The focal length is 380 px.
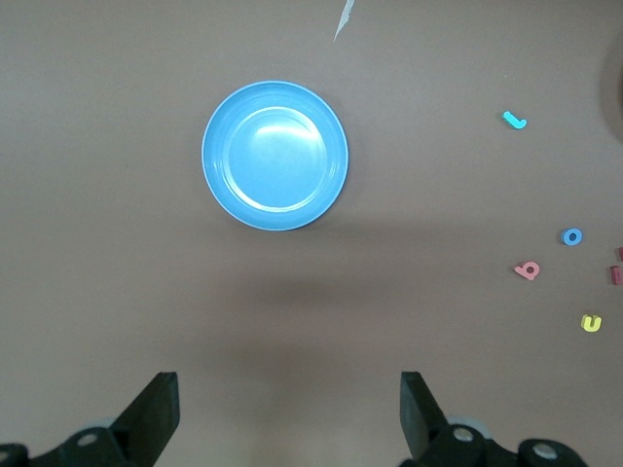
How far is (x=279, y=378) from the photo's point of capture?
0.60m

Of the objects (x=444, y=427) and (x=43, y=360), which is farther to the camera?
(x=43, y=360)

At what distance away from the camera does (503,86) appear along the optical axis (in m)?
0.49

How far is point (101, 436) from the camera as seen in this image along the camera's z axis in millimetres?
105

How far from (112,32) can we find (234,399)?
22.28 inches

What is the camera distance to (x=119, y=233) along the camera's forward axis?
559mm

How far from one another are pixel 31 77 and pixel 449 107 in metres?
0.57

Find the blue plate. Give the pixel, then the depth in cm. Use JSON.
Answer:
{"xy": [274, 156], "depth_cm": 52.3}

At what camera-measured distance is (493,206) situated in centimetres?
53.0

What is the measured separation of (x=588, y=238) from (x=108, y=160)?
69.6 centimetres

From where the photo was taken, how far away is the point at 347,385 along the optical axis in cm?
59.6

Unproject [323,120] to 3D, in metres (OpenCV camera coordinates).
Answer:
(0.012, -0.157, 0.503)

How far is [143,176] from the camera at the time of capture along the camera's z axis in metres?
0.54

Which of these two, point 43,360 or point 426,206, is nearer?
point 426,206

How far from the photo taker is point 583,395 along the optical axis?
586mm

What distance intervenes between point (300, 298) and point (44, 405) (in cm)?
47.7

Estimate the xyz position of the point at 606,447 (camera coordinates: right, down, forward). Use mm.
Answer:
(469, 336, 603)

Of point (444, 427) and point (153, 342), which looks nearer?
point (444, 427)
